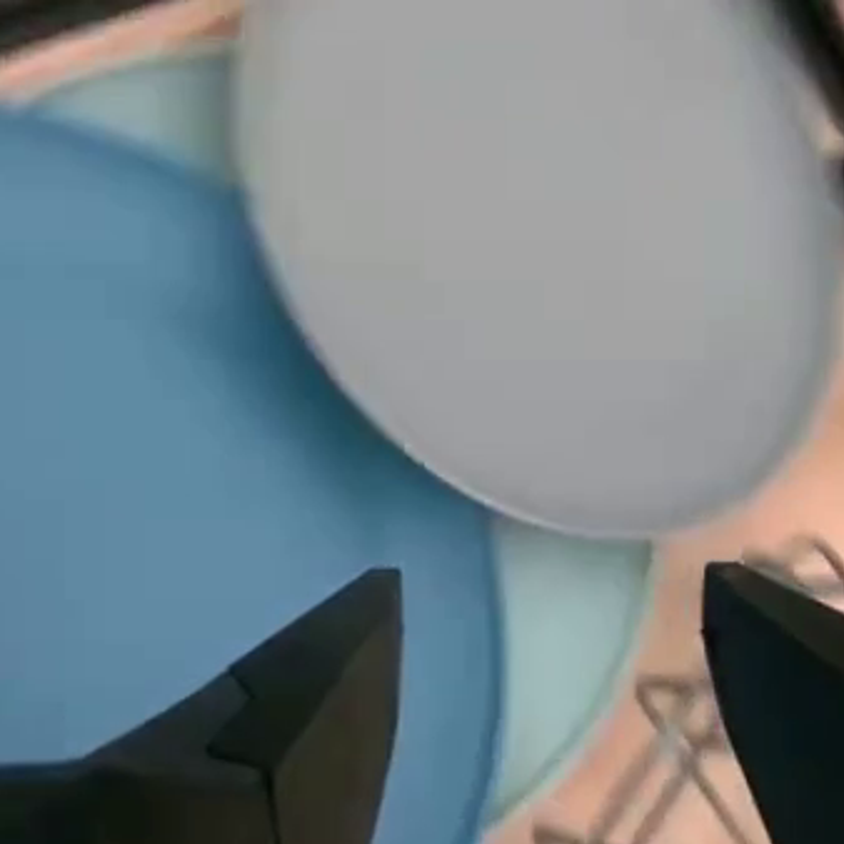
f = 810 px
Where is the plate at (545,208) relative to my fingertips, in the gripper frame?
right: 2.1 centimeters, up: 3.2 centimeters and forward: 25.3 centimeters
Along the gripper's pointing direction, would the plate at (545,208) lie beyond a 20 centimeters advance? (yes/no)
yes
